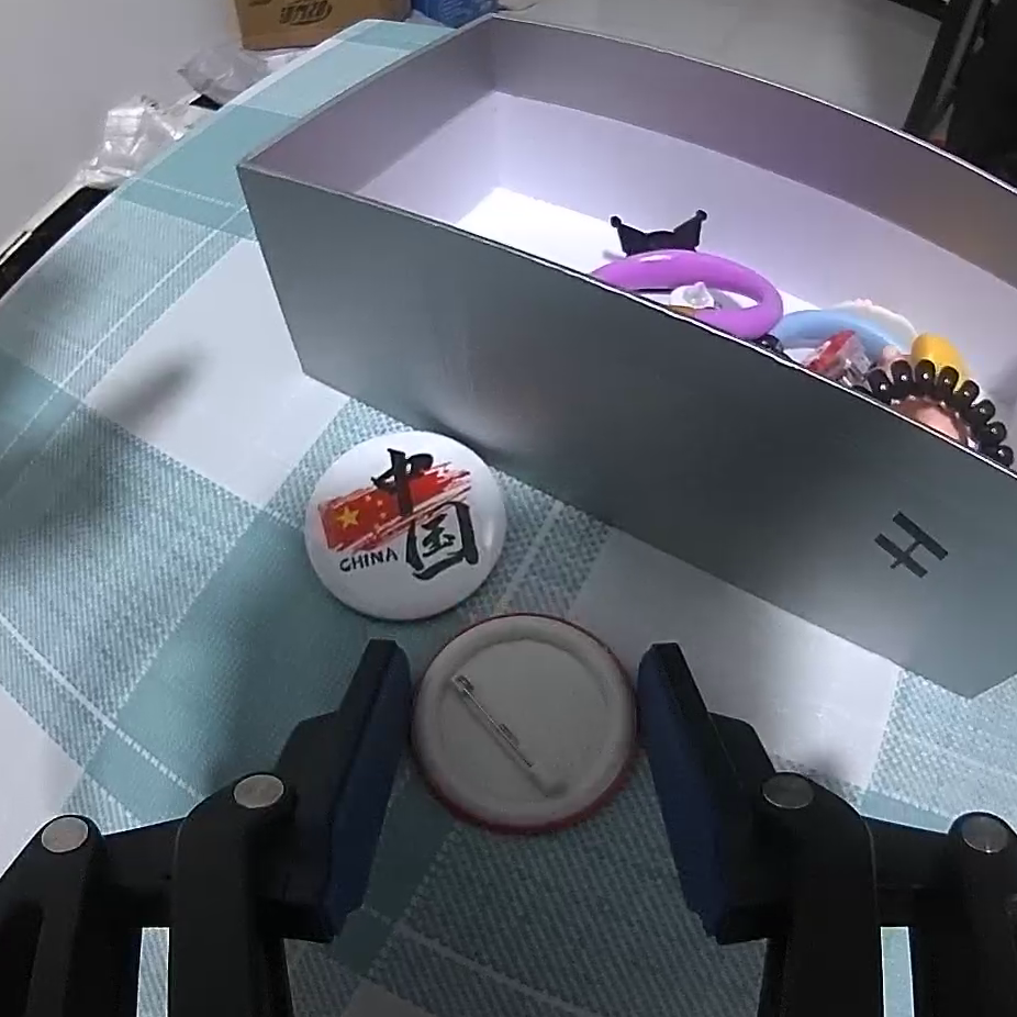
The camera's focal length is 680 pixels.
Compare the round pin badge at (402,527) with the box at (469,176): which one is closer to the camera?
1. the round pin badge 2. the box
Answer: 1
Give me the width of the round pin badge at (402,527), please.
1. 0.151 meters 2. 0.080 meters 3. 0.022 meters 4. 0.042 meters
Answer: 4
